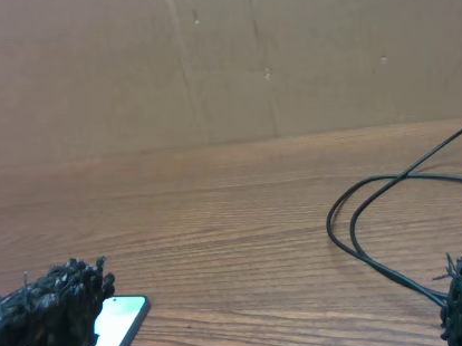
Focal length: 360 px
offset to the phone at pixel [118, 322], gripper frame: left: 0.146 metres, down: 0.208 metres, forward: 0.159 metres
